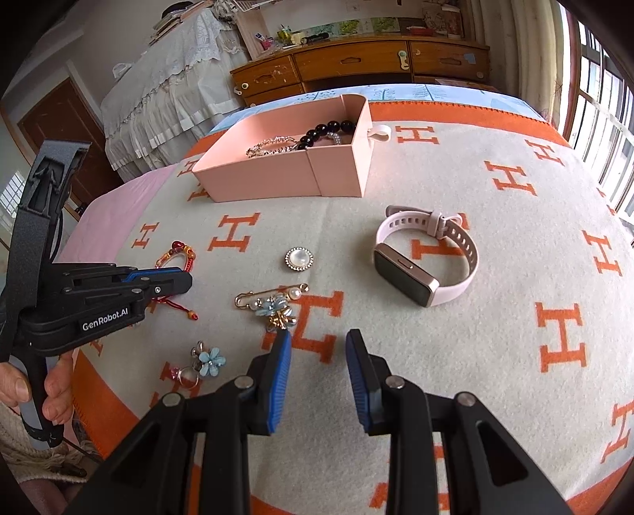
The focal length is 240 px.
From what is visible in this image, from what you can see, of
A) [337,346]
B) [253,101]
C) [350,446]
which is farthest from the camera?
[253,101]

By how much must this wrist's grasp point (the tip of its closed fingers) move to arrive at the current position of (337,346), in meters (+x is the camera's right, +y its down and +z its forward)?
(0.010, 0.005, 0.004)

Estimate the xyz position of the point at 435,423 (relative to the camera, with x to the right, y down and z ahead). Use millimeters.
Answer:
(40, 50, 63)

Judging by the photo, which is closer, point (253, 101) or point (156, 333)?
point (156, 333)

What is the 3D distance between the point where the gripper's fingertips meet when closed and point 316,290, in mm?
37

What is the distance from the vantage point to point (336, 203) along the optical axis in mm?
193

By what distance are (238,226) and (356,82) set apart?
105.5 cm

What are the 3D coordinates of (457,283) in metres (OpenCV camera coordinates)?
(0.085, 0.006, 0.131)

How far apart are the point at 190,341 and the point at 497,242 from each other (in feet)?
0.775

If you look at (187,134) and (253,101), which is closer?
(253,101)

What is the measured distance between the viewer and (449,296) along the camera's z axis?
118mm

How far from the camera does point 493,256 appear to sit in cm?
13.2

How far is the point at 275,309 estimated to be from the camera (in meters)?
0.146

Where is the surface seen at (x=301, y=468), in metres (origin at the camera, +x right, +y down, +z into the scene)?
(-0.009, 0.105, 0.100)

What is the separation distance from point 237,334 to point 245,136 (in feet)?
0.853

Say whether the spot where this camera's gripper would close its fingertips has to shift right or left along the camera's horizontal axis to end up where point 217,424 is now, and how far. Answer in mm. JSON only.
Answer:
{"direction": "left", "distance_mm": 30}

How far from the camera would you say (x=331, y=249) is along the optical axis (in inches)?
6.69

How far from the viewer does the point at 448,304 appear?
127mm

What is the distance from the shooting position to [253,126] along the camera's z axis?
275 millimetres

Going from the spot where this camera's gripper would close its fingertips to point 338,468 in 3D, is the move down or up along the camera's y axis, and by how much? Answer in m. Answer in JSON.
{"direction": "down", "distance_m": 0.065}

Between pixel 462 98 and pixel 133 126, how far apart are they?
6.278 feet

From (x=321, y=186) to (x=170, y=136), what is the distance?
151.4 cm

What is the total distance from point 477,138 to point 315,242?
0.227 metres

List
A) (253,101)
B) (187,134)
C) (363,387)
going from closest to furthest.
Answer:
1. (363,387)
2. (253,101)
3. (187,134)

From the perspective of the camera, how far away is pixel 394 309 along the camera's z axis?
135mm

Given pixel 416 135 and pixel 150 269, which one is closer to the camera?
pixel 150 269

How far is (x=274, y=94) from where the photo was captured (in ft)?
3.075
